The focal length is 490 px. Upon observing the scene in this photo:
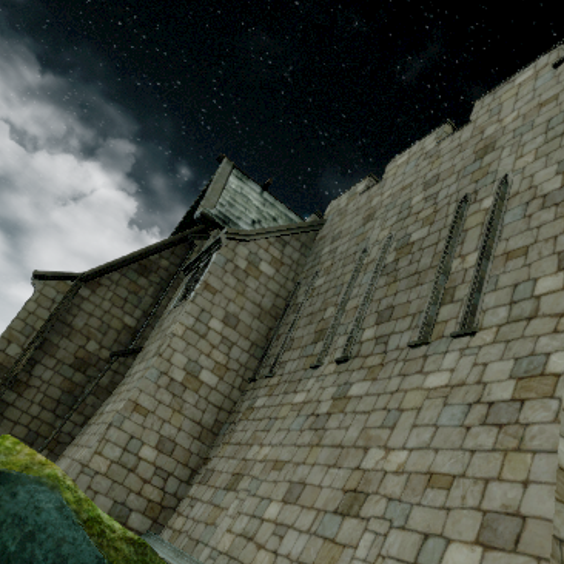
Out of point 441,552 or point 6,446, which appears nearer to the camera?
point 441,552

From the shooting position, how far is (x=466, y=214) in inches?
383

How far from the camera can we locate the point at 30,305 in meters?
15.2

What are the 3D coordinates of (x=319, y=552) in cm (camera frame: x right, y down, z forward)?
(49, 358, 651)

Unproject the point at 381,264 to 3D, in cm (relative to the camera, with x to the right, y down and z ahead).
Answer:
(234, -41, 1171)

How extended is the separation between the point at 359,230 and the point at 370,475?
8.20 metres

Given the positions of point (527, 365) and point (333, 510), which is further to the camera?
point (333, 510)

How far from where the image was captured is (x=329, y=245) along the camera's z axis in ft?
50.0

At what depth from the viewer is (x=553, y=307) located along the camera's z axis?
659cm

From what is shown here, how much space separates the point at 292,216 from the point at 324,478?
18.5 m

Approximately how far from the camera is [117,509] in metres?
11.1

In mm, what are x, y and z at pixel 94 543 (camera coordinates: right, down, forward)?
(-2750, 3836, 7167)

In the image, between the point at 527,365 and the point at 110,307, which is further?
the point at 110,307

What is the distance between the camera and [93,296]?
1657 cm

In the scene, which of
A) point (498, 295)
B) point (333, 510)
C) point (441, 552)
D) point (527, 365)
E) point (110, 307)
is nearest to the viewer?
point (441, 552)

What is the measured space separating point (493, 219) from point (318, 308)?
5.33 meters

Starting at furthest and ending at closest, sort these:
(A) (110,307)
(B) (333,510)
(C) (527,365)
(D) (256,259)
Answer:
(A) (110,307) → (D) (256,259) → (B) (333,510) → (C) (527,365)

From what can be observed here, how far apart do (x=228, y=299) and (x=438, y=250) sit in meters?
6.70

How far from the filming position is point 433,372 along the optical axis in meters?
7.61

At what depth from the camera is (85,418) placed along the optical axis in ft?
49.1

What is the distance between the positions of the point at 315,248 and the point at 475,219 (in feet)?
23.8

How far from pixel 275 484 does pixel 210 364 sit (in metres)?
5.50

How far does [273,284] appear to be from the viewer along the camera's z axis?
606 inches
